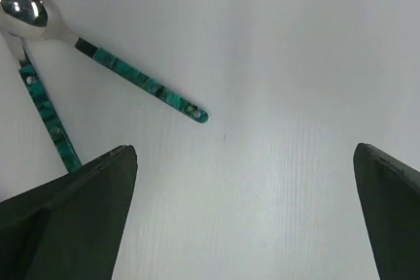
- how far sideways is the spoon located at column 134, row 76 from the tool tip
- 9.9 centimeters left or so.
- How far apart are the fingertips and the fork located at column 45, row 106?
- 24.6 centimeters away.
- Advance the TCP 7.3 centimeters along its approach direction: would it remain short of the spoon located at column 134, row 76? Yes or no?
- Yes
